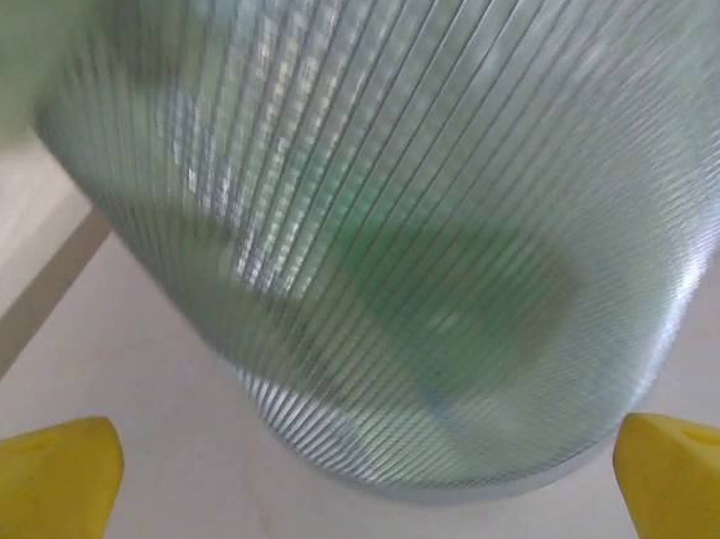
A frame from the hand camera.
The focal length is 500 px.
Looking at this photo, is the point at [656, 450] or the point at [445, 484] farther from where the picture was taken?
point at [445, 484]
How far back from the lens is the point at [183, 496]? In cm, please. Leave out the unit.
22.0
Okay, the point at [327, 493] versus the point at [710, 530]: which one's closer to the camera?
point at [710, 530]
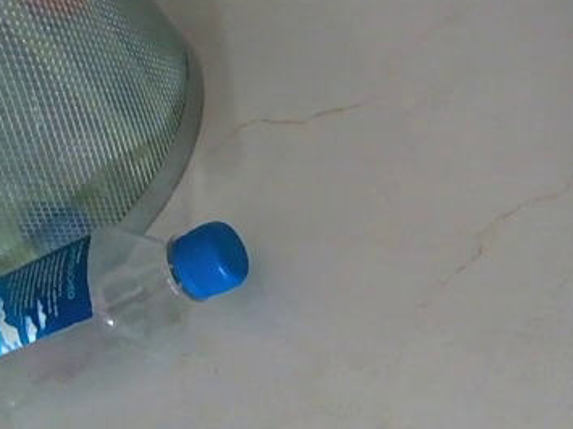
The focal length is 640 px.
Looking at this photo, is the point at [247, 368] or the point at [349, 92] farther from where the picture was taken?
point at [349, 92]
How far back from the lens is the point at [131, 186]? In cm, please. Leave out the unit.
34.5
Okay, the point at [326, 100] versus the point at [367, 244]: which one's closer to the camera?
point at [367, 244]
